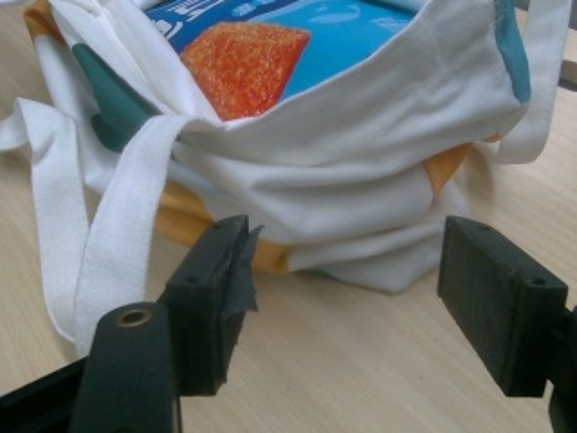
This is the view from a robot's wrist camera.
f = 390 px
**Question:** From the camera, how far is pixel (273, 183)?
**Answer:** 14.9 centimeters

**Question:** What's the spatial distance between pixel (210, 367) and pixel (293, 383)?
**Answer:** 12.6 centimeters

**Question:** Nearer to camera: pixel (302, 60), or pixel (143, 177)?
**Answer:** Pixel (143, 177)

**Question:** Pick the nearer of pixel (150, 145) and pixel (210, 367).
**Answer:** Pixel (210, 367)

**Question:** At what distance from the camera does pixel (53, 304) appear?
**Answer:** 18.9 centimeters

